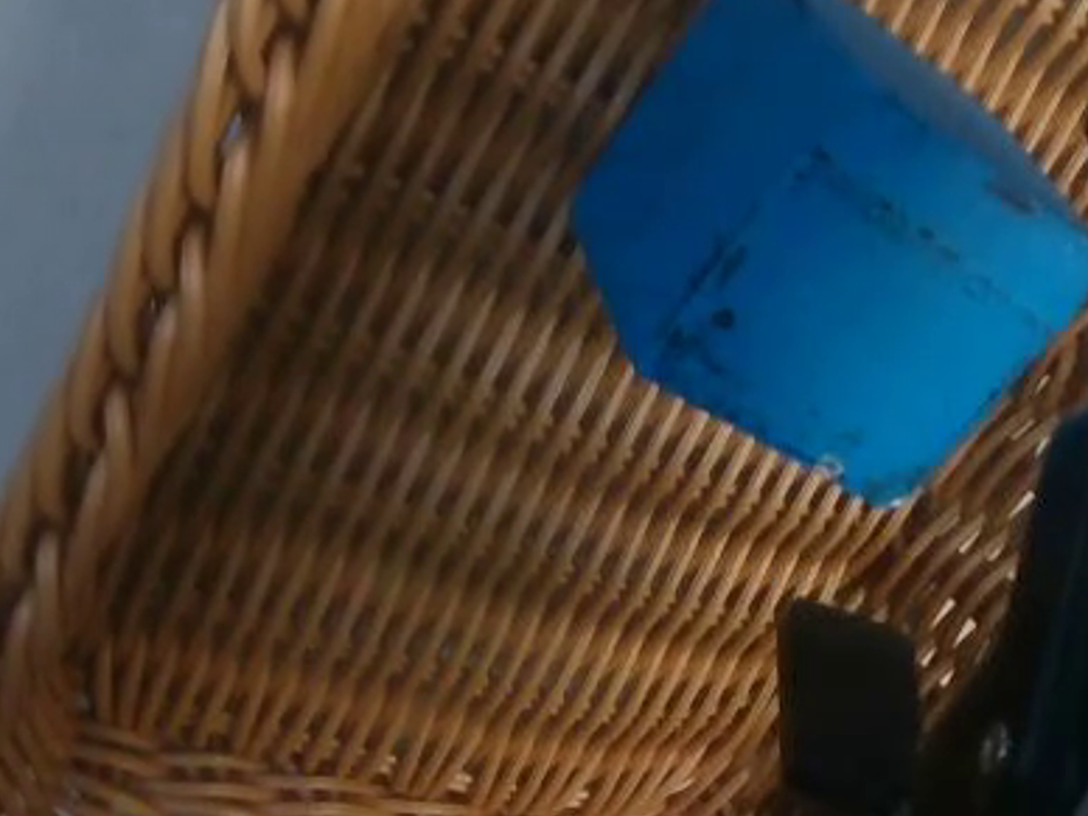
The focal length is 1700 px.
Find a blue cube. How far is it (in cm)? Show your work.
Pixel: (834, 267)
Opposite edges: (637, 102), (1005, 392)
Span in pixels = √((1005 − 637)² + (392 − 102)²) = 469 px
Physical span ≈ 6.8 cm
Distance = focal length × physical span / span in pixels = 1700 × 6.8 / 469 = 24.6 cm
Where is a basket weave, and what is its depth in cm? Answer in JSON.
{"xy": [304, 660], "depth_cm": 31.0}
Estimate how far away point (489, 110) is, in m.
0.26
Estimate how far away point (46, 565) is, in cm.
22.9
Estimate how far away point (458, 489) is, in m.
0.30
